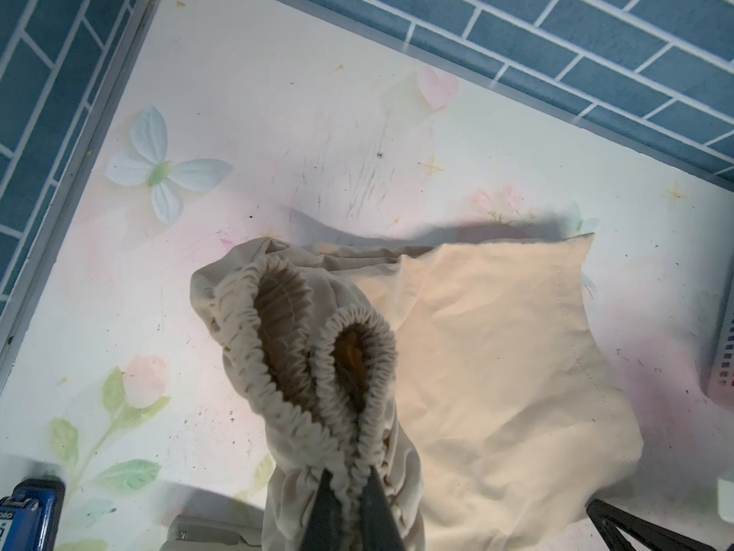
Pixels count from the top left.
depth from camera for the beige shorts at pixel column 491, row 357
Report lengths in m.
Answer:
0.336 meters
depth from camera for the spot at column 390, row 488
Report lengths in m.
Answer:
0.088 meters
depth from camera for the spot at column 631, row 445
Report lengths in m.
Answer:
0.323 meters
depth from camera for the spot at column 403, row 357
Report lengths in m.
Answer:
0.315 meters
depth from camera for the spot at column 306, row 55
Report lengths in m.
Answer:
0.366 meters
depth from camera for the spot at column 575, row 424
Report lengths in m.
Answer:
0.319 meters
